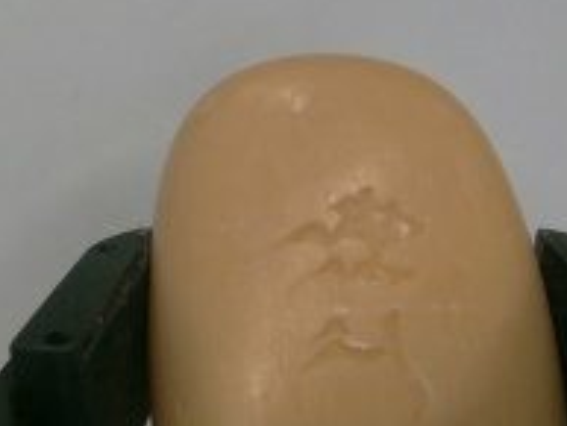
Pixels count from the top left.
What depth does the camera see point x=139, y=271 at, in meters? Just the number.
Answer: 0.086
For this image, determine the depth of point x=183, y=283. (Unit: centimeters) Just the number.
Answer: 8.0
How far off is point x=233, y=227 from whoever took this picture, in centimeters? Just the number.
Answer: 8.1
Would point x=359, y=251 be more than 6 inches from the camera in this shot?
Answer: No.
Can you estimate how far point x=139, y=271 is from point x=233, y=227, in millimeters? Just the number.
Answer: 15
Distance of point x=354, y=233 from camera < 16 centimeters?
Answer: Yes.
